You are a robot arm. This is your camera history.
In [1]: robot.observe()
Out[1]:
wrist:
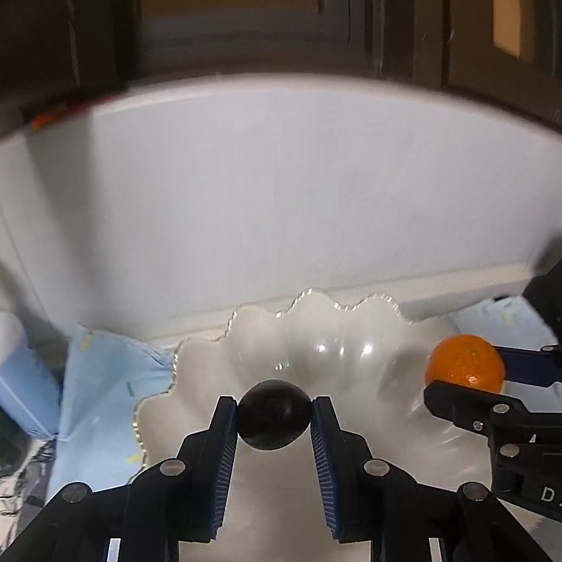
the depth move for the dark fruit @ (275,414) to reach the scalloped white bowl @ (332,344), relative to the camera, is farther
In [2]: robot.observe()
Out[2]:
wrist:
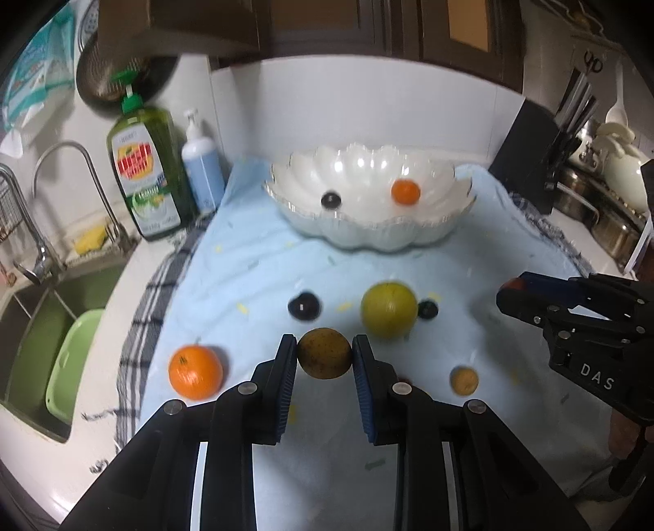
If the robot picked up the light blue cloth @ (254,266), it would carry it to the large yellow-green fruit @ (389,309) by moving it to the right in the frame.
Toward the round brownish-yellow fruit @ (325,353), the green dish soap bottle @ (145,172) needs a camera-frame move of 26 cm right, 19 cm down and 17 cm back.
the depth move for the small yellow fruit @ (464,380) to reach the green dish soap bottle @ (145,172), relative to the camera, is farther
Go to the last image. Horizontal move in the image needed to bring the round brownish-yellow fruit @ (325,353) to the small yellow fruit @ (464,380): right.
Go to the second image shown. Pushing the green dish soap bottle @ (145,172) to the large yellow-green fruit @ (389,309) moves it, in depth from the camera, closer
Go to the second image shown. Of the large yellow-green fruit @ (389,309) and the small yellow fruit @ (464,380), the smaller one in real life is the small yellow fruit.
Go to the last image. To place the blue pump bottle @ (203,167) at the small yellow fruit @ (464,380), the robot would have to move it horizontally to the right in the image.
